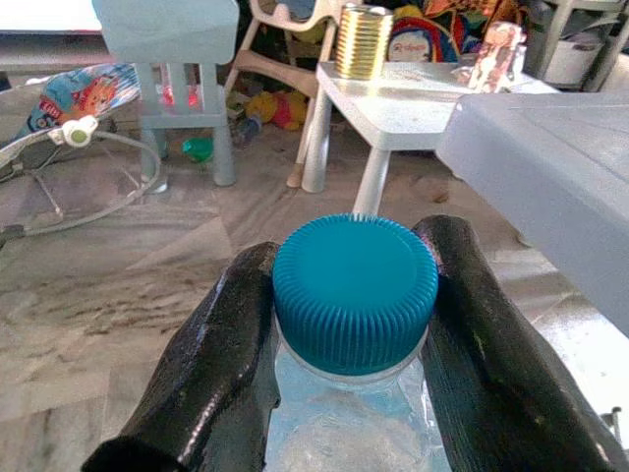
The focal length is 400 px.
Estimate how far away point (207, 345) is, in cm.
6.0
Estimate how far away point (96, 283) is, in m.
1.052
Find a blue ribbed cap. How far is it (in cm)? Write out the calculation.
Position in the image: (355, 277)
Edges: (274, 295), (435, 295)
Size in pixels = 435 - 274 = 161 px
Real size ~ 2.8 cm
Distance = focal length * real size / size in pixels = 400 * 2.8 / 161 = 7.0 cm
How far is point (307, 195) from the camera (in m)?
1.434
